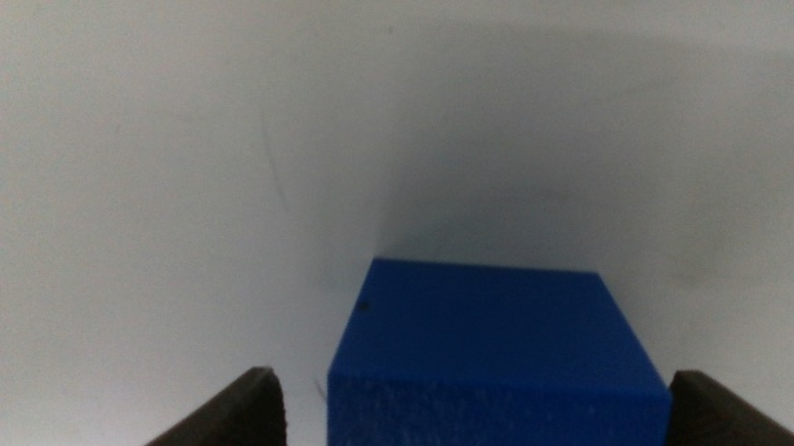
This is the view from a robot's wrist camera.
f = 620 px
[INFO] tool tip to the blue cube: 2.0 centimeters
